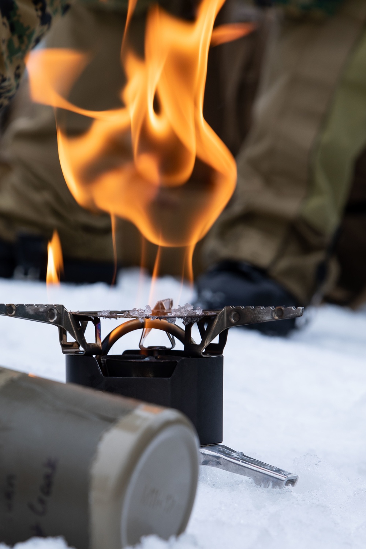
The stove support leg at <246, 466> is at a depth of 549 millimetres.
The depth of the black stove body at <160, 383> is 530 millimetres.
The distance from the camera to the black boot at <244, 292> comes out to 1064 millimetres.
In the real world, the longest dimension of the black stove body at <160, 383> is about 99 millimetres.
